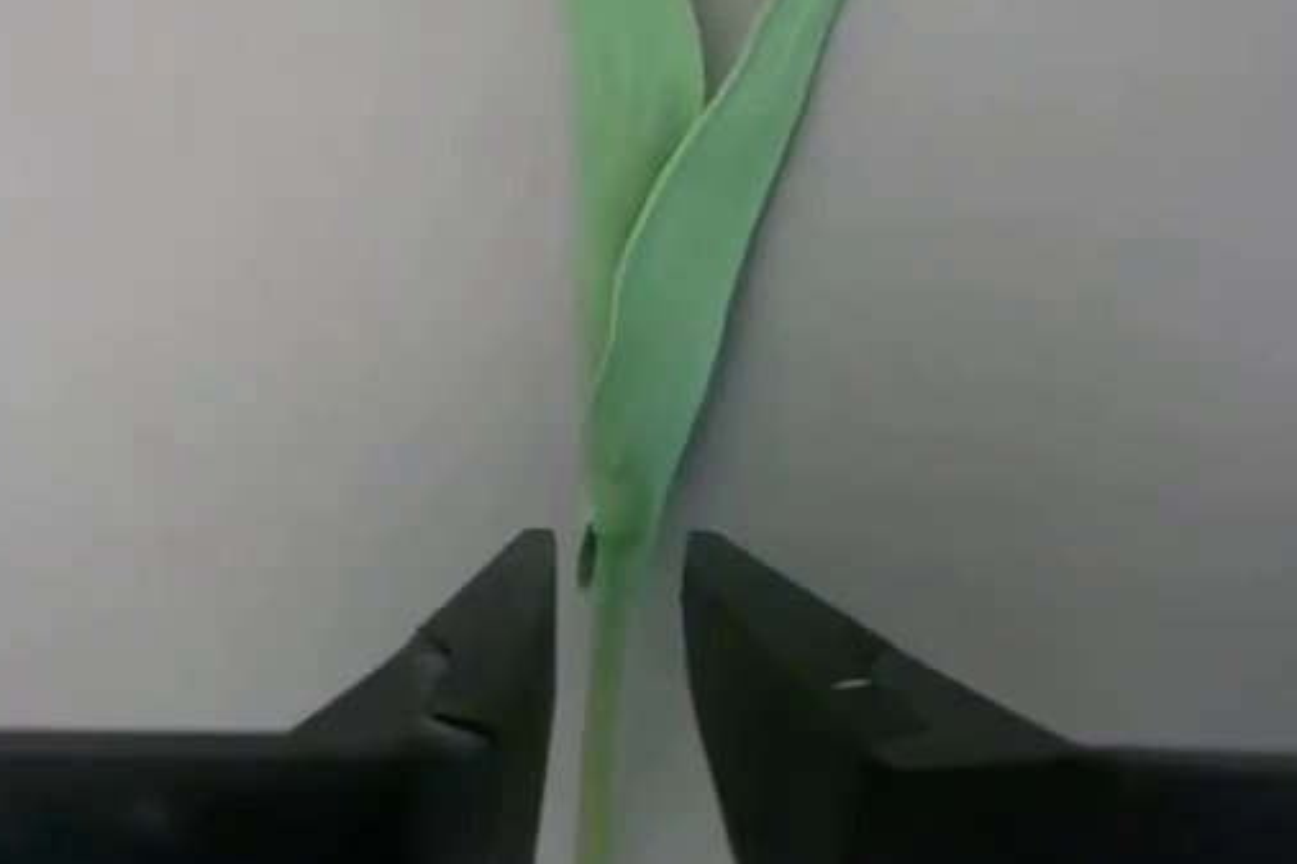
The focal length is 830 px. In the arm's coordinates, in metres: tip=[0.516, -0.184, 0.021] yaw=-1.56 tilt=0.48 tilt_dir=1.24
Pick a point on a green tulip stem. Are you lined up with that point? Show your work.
Green tulip stem: at (626, 360)
Going straight down, the gripper lands at: (649, 538)
Gap right in the picture ≈ -0.004 m
Gap up in the picture ≈ 0.025 m
Picture right, in the arm's axes = (cos(yaw), sin(yaw)) = (cos(-1.56), sin(-1.56)) = (0.011, -1.000)
Picture up, in the arm's axes = (-sin(yaw), cos(yaw)) = (1.000, 0.011)
Move = gap right × picture right + gap up × picture up = -0.004 × (0.011, -1.000) + 0.025 × (1.000, 0.011) = (0.025, 0.004) m
Goal = tip + move = (0.516, -0.184) + (0.025, 0.004) = (0.541, -0.180) m
Length of the move = √(0.025² + 0.004²) = 0.025 m
Lined up (within 0.02 m)? 0.025 ≥ 0.02, so no
